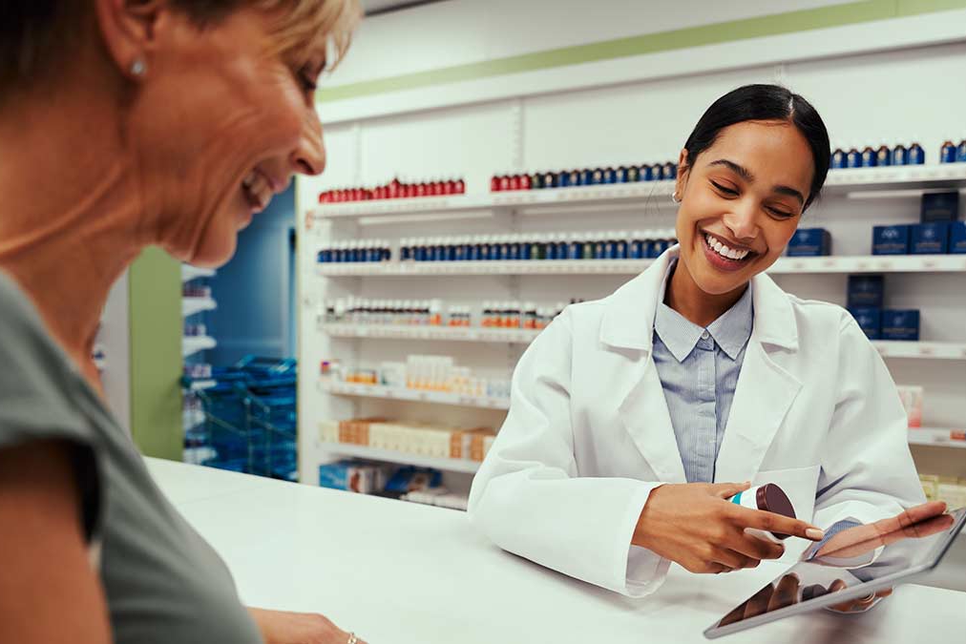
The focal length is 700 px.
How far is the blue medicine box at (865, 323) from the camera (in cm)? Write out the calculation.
Endpoints: (848, 310), (882, 310)
Physical span ≈ 16.3 cm
Span in the image = 882 − 848 = 34 px
Distance = focal length × physical span / span in the image = 700 × 16.3 / 34 = 335.6 cm
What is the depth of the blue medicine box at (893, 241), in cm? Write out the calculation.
Endpoints: (871, 239), (910, 239)
Physical span ≈ 18.2 cm
Span in the image = 910 − 871 = 39 px
Distance = focal length × physical span / span in the image = 700 × 18.2 / 39 = 326.7 cm
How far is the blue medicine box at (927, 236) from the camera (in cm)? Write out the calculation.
Endpoints: (910, 238), (949, 238)
Physical span ≈ 17.6 cm
Span in the image = 949 − 910 = 39 px
Distance = focal length × physical span / span in the image = 700 × 17.6 / 39 = 315.9 cm
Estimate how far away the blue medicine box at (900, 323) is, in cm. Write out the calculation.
Endpoints: (880, 325), (920, 325)
Physical span ≈ 18.6 cm
Span in the image = 920 − 880 = 40 px
Distance = focal length × physical span / span in the image = 700 × 18.6 / 40 = 325.5 cm
